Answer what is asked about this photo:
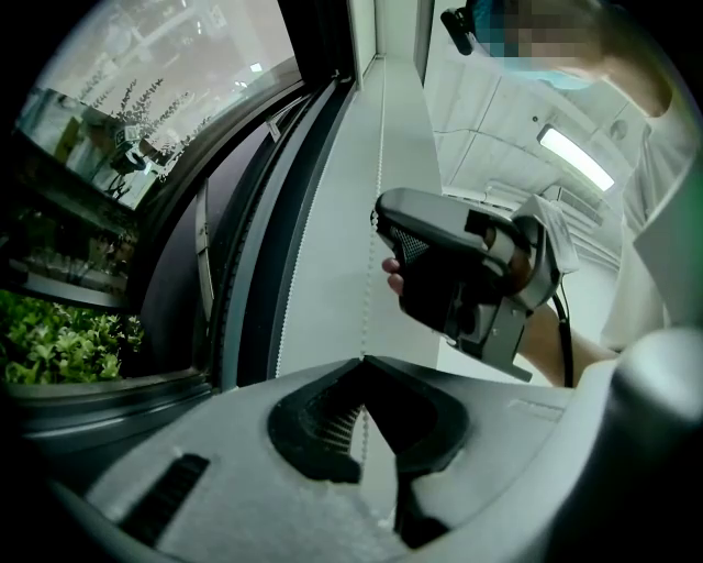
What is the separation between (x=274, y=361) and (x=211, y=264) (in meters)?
0.180

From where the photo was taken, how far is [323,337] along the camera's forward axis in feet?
0.749

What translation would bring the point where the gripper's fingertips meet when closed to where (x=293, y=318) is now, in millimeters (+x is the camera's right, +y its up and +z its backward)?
(-100, -3, -128)

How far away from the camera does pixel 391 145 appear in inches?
11.38

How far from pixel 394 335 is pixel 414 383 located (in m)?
0.151

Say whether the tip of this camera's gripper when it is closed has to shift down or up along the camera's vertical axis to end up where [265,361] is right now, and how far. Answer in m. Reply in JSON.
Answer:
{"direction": "down", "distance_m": 0.056}

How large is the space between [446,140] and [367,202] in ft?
5.539

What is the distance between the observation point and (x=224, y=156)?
0.269 metres

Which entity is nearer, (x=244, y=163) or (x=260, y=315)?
(x=260, y=315)

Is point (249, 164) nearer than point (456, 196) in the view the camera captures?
Yes

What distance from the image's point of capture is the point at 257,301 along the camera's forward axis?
8.47 inches

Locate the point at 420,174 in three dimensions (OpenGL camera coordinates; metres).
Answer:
(0.121, 0.198, -0.265)

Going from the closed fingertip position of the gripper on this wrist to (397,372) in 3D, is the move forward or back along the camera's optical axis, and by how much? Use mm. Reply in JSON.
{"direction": "back", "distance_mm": 29}

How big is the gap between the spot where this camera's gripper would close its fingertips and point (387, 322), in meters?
0.117

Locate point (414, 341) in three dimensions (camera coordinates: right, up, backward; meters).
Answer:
(0.081, -0.082, -0.210)

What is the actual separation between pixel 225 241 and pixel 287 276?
0.449 ft

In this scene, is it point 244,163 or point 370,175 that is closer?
point 370,175

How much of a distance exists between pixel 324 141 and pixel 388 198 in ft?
0.919

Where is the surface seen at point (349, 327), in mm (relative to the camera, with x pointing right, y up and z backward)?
(-7, -65, -228)

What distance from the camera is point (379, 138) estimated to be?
297 mm

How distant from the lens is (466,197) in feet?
4.525

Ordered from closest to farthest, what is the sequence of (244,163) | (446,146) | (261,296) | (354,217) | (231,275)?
(231,275), (261,296), (354,217), (244,163), (446,146)

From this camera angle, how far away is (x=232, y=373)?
6.70 inches

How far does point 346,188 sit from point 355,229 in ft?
0.287

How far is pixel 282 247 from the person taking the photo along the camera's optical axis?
226 mm

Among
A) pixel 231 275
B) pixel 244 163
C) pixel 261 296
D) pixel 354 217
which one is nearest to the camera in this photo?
pixel 231 275

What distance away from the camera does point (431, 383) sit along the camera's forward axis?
6.7 cm
